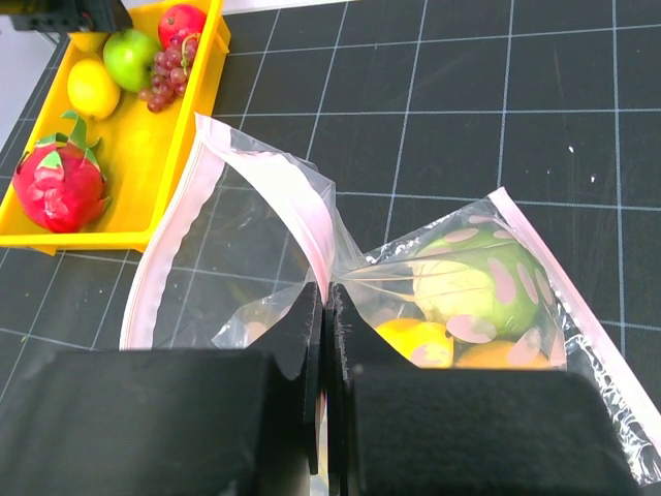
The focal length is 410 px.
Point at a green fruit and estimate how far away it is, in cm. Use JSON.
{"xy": [129, 51], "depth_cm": 53.9}
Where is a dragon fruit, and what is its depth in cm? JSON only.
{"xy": [58, 183], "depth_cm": 45.7}
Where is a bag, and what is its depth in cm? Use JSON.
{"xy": [467, 291], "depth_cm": 34.9}
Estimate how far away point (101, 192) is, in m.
0.52
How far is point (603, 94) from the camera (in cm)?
40.9
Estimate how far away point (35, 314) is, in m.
0.50
